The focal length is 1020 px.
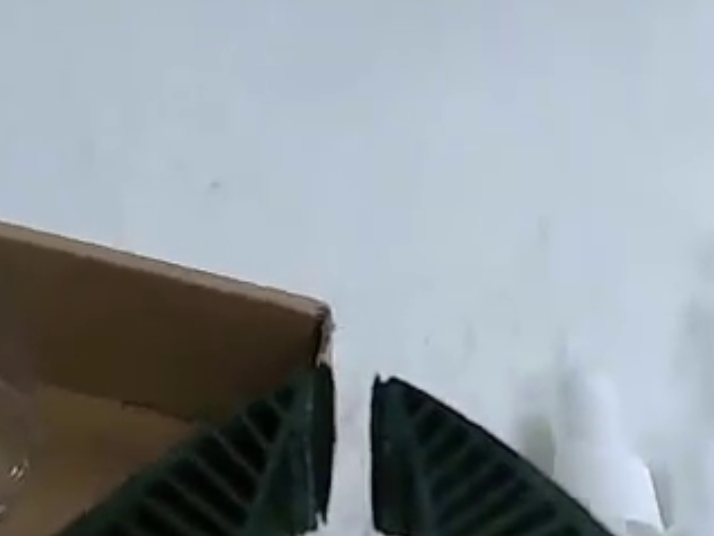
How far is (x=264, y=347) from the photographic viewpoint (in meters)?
0.21

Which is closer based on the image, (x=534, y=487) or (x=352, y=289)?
(x=534, y=487)

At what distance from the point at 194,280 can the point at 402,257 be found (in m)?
0.09

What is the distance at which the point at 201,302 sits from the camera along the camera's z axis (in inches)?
8.21

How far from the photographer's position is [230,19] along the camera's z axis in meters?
0.35

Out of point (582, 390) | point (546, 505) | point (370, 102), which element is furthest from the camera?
point (370, 102)

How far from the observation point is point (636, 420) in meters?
0.25

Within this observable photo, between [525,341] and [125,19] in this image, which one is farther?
[125,19]

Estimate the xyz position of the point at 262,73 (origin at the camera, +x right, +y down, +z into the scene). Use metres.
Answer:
(-0.031, -0.064, 0.335)

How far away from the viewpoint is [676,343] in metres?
0.26

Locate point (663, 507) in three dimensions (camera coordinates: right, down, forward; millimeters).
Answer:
(68, 53, 226)

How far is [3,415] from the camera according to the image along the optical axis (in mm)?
238

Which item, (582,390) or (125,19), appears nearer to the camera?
(582,390)

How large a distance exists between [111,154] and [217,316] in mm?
118

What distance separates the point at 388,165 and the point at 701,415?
0.12 metres

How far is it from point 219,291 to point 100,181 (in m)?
0.11

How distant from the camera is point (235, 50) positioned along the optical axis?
1.125 ft

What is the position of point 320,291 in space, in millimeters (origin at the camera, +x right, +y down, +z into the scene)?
(-10, 6, 274)

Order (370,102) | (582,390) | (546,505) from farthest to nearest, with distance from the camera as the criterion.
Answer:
(370,102)
(582,390)
(546,505)

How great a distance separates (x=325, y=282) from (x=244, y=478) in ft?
0.52

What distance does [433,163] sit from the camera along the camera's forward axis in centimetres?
30.7

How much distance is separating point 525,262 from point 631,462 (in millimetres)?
76

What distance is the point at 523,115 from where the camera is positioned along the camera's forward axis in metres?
0.32
